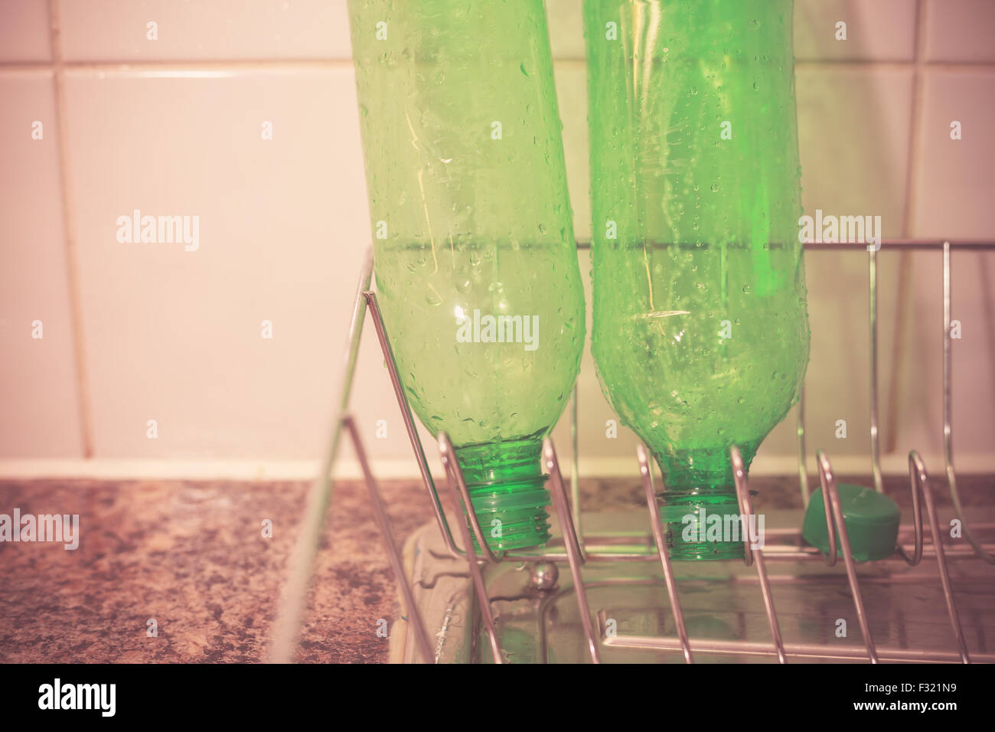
Input: Distance of the bottle threaded neck located at (x=507, y=492) relative to the wire rack prong located at (x=468, y=542)? Report lengths in m. Digits only.
Output: 0.018
Input: Distance of the spot at pixel (x=742, y=166) relative to the green bottle cap located at (x=859, y=522)? Report lengths in m. Digits only.
Output: 0.126
Input: Distance of the spot at pixel (x=800, y=573) relative to the spot at pixel (x=227, y=492)? Report lengths in m. Digits only.
Output: 0.242
Input: How far away from the viewer does the wire rack prong located at (x=468, y=542) sit? Report lengths in m. Digits only.
Output: 0.241
Input: what depth is the green bottle cap at
Report lengths in m. Digits only.
Output: 0.299
Input: Where along the depth axis is the bottle threaded neck located at (x=507, y=492), counting from the camera? Report lengths in m. Digits only.
Output: 0.250
Input: For this image, determine the depth of the spot at pixel (x=889, y=99). Report lengths in m. Digits only.
Output: 0.369
